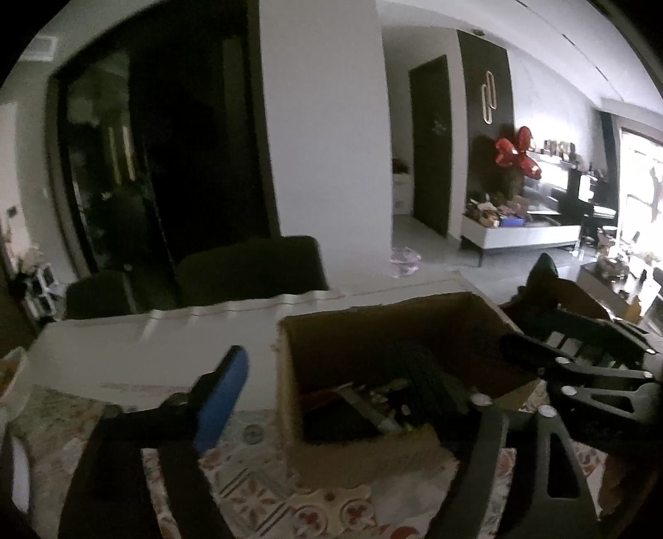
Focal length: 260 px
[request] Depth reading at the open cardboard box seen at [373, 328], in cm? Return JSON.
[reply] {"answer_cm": 27}
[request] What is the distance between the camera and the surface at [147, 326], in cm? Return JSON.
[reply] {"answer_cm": 50}
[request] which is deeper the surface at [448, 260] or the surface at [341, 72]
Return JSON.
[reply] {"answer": "surface at [448, 260]"}
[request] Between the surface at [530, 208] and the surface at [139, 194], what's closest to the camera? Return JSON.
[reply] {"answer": "surface at [139, 194]"}
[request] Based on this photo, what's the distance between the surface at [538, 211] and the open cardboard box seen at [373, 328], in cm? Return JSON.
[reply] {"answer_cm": 309}
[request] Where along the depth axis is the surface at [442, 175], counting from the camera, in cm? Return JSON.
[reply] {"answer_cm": 244}
